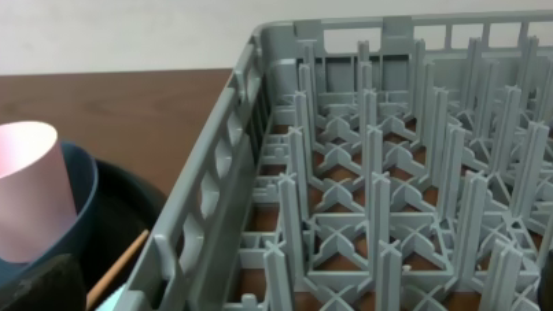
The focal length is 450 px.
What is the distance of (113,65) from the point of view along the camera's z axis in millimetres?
657

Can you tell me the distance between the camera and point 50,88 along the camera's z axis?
0.63 meters

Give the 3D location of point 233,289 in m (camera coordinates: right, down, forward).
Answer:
(-0.027, 0.086, 0.296)

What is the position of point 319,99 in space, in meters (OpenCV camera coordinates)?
(0.046, -0.060, 0.467)

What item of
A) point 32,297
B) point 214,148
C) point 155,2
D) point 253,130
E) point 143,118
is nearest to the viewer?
point 32,297

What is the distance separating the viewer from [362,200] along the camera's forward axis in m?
0.35

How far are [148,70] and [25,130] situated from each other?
0.33 metres

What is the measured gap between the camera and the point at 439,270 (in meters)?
0.28

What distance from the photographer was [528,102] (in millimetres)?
416

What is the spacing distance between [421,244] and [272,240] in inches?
4.06

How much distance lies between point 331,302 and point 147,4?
1.590 ft

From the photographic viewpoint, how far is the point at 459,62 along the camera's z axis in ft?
1.41

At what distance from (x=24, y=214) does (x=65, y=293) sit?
241 millimetres

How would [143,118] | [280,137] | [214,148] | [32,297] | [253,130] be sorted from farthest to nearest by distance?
[143,118] > [280,137] > [253,130] > [214,148] > [32,297]

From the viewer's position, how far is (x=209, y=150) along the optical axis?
274mm

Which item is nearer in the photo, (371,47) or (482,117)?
(482,117)

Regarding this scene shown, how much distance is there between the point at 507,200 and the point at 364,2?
32.5 cm

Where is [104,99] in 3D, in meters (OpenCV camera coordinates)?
(-0.218, -0.073, 0.585)

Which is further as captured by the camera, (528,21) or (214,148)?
(528,21)

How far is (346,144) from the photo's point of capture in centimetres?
40.1

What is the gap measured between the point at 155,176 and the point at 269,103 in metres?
0.13

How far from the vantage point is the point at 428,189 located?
1.193ft

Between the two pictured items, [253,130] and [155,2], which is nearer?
[253,130]
